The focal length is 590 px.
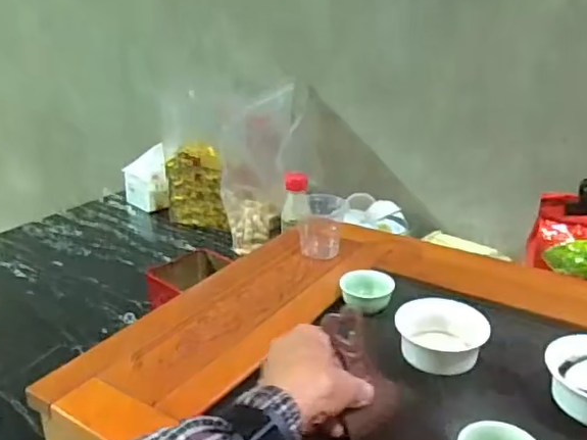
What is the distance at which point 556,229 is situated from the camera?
76.6 cm

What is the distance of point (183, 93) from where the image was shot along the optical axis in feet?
3.333

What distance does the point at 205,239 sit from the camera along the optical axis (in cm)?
100.5

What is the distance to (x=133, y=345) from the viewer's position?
0.547 metres

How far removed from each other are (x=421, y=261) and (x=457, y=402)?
22.3 cm

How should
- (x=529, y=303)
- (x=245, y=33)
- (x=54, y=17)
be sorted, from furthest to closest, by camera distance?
(x=54, y=17), (x=245, y=33), (x=529, y=303)

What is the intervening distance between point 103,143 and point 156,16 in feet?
1.133

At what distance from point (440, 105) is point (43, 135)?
106.5cm

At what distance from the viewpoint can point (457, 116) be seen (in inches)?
33.18

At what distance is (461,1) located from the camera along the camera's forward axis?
2.646ft

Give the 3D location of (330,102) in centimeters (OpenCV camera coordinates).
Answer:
(6.0, -19.1, 95.6)

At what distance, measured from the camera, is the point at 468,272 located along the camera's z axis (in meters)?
0.693

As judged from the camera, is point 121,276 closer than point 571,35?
No

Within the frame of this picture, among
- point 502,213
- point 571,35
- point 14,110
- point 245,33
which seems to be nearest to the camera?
point 571,35

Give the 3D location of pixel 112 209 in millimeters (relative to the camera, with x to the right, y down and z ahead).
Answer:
(-351, -20, 1139)

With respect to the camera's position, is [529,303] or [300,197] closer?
[529,303]

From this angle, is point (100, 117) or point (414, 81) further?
point (100, 117)

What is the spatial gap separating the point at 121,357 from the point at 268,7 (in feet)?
2.216

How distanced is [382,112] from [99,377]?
22.63 inches

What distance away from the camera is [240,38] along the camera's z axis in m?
1.048

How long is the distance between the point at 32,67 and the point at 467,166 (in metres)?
1.116

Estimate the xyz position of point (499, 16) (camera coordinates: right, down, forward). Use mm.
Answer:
(274, -270, 783)

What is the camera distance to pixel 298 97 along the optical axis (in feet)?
3.238
